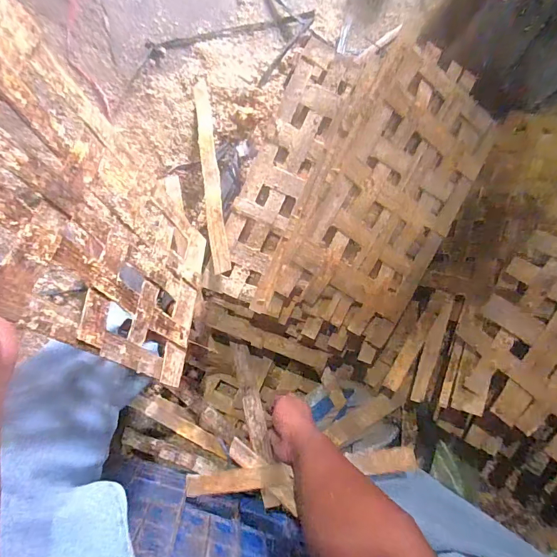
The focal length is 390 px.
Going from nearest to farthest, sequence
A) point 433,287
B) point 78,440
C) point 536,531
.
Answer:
point 78,440 < point 433,287 < point 536,531

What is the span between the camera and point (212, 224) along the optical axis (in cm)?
63.8

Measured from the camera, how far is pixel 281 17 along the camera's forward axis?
814 millimetres

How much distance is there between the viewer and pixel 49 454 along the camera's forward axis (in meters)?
0.400

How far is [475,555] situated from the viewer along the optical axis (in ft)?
1.355

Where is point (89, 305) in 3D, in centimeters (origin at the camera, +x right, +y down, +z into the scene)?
(-18.1, 2.6, 37.6)

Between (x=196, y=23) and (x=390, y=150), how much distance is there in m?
0.484

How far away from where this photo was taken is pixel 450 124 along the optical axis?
646 millimetres

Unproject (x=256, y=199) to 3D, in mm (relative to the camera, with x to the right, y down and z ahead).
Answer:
(-35, -130, 642)

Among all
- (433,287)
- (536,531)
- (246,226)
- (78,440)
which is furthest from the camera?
(536,531)

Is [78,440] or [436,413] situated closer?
[78,440]

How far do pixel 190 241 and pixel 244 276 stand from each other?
0.113 m

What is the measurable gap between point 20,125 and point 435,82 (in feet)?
1.952

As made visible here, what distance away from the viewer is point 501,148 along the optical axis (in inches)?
29.74

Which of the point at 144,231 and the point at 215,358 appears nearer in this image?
the point at 144,231

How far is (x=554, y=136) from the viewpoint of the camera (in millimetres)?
735

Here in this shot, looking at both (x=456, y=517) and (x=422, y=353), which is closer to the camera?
(x=456, y=517)

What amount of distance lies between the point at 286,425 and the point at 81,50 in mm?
779

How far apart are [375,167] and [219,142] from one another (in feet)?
1.016

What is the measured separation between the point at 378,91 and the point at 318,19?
1.094 ft

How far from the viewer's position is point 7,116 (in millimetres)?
299

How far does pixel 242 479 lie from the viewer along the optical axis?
616 mm

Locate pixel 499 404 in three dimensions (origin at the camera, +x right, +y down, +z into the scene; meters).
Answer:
(0.339, 0.193, 0.599)
